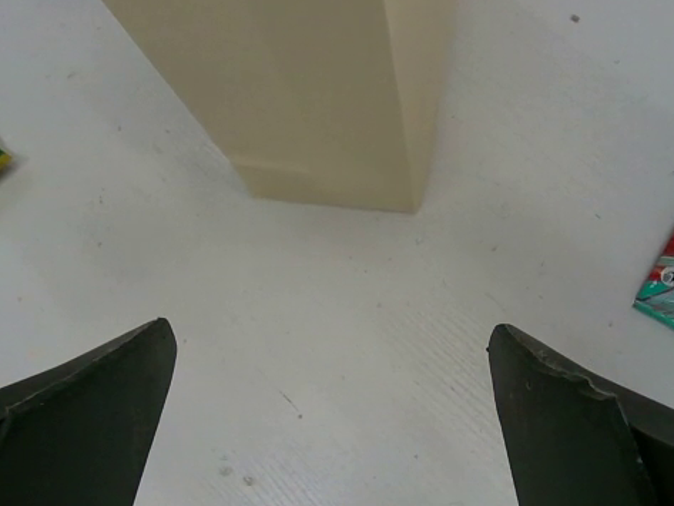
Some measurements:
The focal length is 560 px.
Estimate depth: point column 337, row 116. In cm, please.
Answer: Looks like 27.6cm.
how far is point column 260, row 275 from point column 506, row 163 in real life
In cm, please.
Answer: I get 17.8cm.
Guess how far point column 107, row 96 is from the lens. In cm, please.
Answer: Estimated at 42.9cm.
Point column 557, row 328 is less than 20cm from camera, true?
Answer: No
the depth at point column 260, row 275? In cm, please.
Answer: It's roughly 36.7cm from the lens.
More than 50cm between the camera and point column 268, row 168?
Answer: No
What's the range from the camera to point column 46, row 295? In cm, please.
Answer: 38.5cm.
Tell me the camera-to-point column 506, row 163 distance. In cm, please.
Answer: The depth is 36.6cm.
